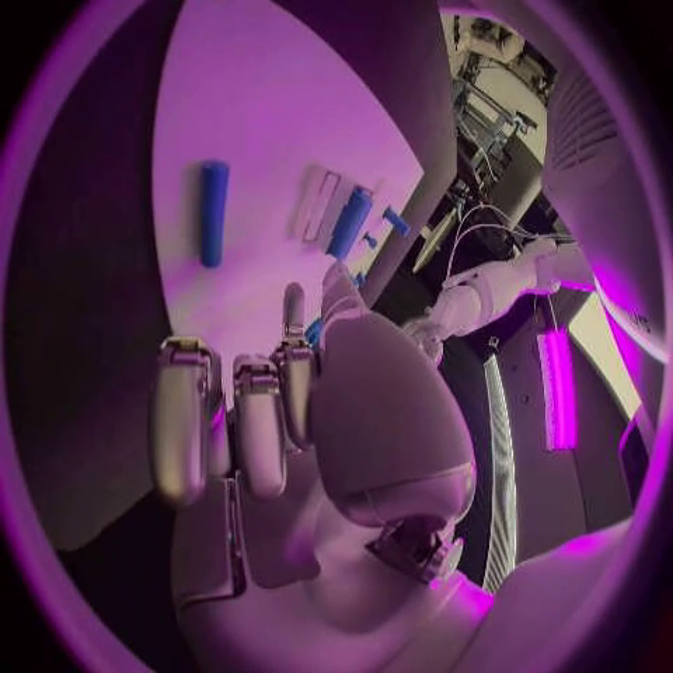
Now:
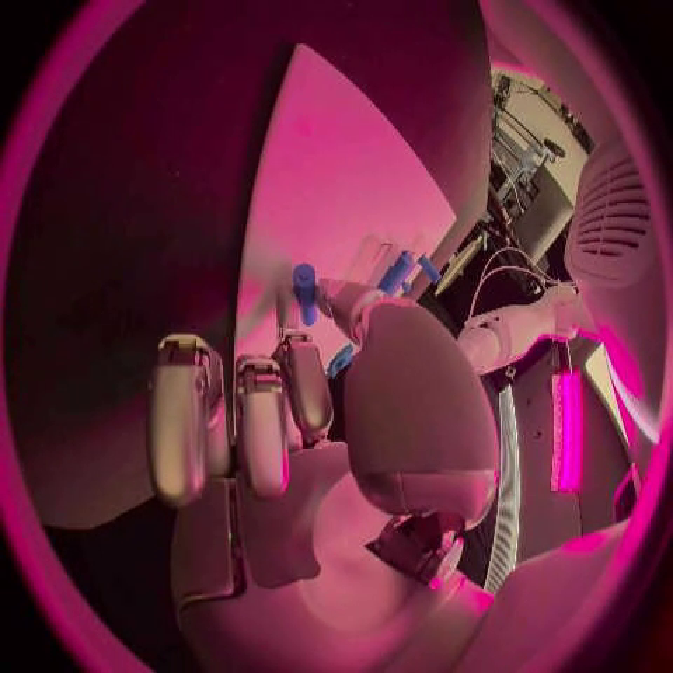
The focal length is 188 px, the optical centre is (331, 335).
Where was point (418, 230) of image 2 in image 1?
[378, 173]
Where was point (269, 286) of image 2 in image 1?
[192, 221]
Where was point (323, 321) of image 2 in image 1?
[275, 278]
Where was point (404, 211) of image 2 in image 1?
[354, 142]
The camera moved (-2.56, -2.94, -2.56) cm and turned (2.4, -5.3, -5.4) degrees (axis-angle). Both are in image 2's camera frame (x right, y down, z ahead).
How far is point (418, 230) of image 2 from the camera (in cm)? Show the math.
In image 1: (378, 173)
Lens distortion: too large to triangulate
Depth ≈ 20.8 cm
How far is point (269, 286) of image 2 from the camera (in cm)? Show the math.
In image 1: (192, 221)
Lens distortion: too large to triangulate
Depth ≈ 11.5 cm
